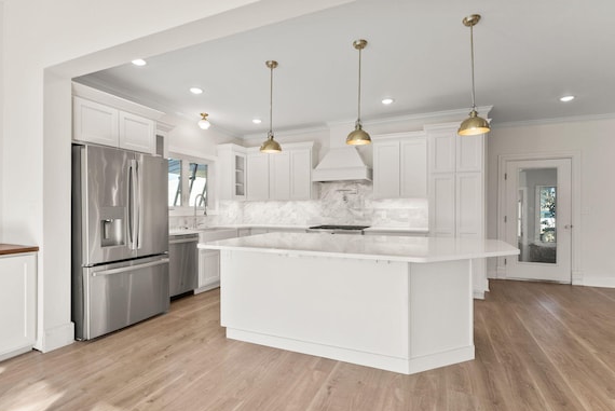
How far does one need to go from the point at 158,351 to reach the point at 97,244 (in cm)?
114

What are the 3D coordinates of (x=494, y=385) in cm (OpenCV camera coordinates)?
(129, 124, 228)

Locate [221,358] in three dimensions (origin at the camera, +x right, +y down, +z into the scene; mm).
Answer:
(-700, 1249, 2663)

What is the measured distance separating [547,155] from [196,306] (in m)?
5.92

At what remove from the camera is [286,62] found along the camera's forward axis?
331 cm

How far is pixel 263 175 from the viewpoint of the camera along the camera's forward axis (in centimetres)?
606

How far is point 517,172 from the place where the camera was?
5.66m

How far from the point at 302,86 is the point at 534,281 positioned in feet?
16.4

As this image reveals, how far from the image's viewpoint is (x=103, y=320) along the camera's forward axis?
3.05 meters

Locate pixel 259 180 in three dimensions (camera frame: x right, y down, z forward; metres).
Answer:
(-0.90, -0.46, 6.10)

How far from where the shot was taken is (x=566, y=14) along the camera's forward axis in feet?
8.15

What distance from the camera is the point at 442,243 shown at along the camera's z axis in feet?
9.28

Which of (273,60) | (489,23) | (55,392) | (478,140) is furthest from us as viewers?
(478,140)

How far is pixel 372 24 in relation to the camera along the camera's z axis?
8.59ft

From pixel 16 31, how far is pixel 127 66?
877mm

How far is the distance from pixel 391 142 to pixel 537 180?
273 centimetres

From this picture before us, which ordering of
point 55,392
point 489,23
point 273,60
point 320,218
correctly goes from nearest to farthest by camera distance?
1. point 55,392
2. point 489,23
3. point 273,60
4. point 320,218

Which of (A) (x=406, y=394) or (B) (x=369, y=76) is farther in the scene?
(B) (x=369, y=76)

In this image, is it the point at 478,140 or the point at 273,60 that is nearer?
the point at 273,60

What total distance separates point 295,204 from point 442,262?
3.89 meters

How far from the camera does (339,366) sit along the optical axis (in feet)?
8.43

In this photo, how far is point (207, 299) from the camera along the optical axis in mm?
4389

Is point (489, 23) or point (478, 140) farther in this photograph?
point (478, 140)
